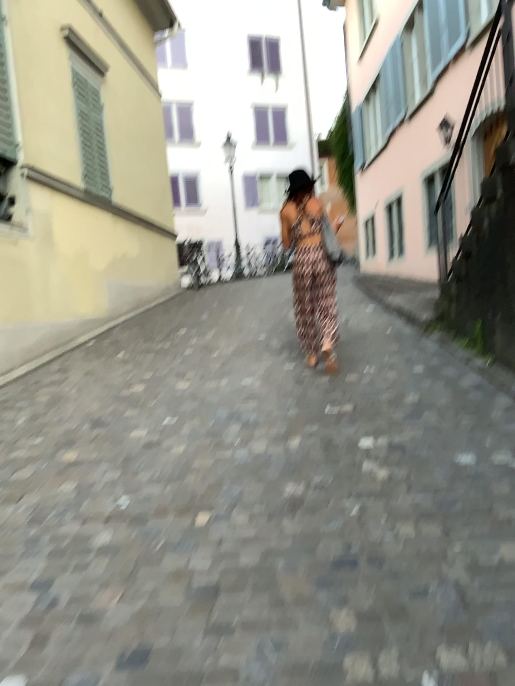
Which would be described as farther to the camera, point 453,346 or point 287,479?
point 453,346

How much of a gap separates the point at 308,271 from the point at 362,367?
0.91 m

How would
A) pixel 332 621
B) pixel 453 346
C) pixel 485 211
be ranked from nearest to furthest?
pixel 332 621, pixel 485 211, pixel 453 346

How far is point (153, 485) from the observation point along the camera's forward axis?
287 cm

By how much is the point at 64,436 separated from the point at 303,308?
2.19 meters

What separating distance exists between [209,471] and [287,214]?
250 centimetres

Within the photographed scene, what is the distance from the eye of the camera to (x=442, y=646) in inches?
68.4

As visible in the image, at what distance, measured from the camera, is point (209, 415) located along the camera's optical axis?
12.8ft

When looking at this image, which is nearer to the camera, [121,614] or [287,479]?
[121,614]

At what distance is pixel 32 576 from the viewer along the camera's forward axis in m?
2.17

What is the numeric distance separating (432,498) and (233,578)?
1028 mm

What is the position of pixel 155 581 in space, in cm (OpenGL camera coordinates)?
(-37, -90, -210)

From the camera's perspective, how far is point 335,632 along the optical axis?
5.95ft

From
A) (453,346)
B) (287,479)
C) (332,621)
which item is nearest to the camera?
(332,621)

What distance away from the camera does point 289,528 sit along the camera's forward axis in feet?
7.96

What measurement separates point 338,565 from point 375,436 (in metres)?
1.30

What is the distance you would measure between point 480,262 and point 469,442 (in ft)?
6.47

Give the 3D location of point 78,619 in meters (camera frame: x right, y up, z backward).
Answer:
(-0.60, -0.95, -1.91)

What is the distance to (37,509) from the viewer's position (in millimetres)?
2676

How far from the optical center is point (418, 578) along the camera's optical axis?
205cm

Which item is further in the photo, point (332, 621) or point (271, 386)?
point (271, 386)

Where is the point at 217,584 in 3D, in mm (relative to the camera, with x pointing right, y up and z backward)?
(-141, -896, -2066)

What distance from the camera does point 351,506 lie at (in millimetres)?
2576
